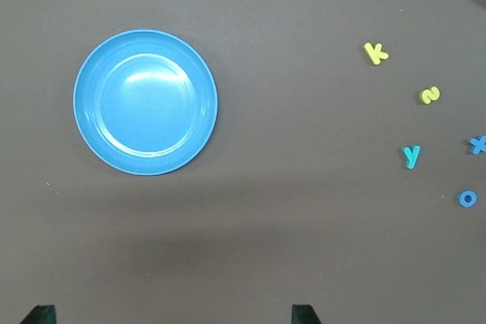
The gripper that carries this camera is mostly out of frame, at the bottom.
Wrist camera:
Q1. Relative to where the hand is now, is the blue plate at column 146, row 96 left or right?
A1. left

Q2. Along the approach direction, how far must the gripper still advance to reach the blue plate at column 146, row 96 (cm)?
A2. 41.1 cm

